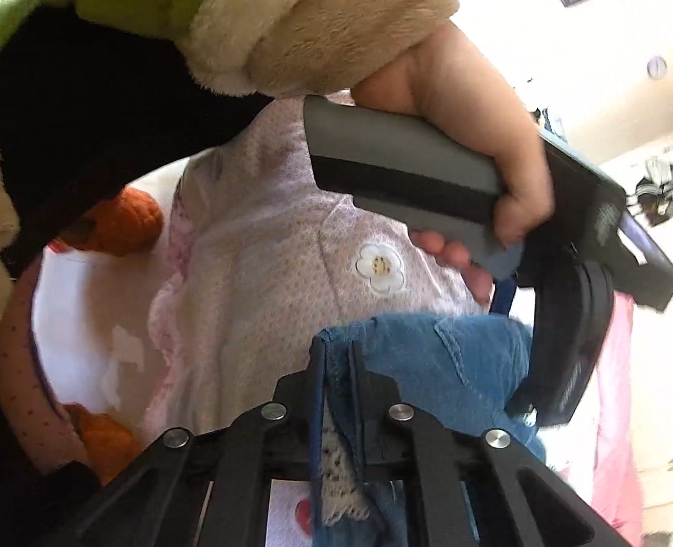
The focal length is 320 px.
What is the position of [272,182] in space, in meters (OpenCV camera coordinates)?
(-0.041, -0.058, 0.192)

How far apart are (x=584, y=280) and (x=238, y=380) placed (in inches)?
6.35

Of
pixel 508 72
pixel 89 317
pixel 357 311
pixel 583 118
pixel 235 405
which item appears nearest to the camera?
pixel 235 405

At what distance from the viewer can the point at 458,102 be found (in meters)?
0.10

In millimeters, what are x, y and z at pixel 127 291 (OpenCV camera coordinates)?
(-379, 33, 479)

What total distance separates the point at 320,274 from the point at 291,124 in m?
0.11

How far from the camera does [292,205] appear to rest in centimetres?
18.3

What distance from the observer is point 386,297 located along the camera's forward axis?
17.0 cm

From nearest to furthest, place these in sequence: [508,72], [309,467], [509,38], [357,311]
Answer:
[309,467]
[357,311]
[509,38]
[508,72]

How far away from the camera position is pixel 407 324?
0.498ft

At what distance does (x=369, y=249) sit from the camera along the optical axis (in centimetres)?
17.9

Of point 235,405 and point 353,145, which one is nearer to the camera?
point 353,145

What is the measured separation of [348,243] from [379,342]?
0.06 metres

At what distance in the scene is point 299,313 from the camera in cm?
16.0

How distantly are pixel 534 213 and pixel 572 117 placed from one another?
9.485ft

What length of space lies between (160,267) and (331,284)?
0.48 meters

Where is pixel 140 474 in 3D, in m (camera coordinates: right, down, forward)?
(-0.046, 0.047, 0.051)

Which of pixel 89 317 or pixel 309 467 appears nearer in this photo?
pixel 309 467

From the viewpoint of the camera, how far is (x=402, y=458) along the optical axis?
6.5cm

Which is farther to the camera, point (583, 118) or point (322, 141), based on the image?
point (583, 118)

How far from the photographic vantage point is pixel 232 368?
0.498ft

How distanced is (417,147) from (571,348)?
10.2cm

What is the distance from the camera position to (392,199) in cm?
11.9
